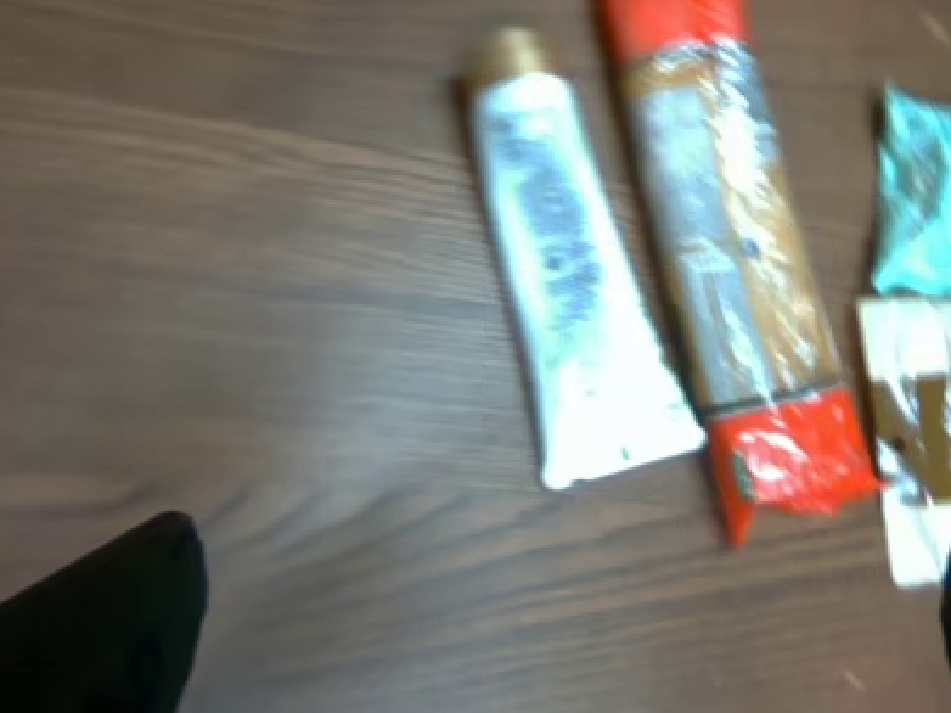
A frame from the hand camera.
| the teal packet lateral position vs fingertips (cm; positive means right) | 21.8 |
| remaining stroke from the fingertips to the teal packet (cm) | 37.1 |
